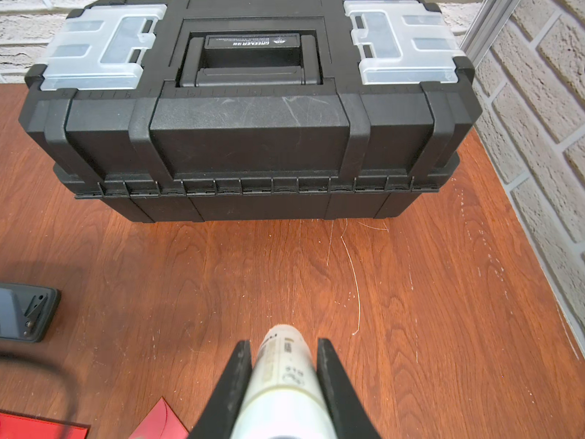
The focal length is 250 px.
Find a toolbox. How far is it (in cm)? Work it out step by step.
Pixel: (248, 133)
Edges: (21, 111), (481, 111)
Apparent size = 481 − 21 = 460 px
Actual size ≈ 38.5 cm
Distance = focal length × actual size / apparent size = 250 × 38.5 / 460 = 20.9 cm
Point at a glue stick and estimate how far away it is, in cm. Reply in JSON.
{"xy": [283, 376], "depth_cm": 6.3}
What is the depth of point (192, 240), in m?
0.337
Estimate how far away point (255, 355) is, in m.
0.276
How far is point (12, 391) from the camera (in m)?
0.262
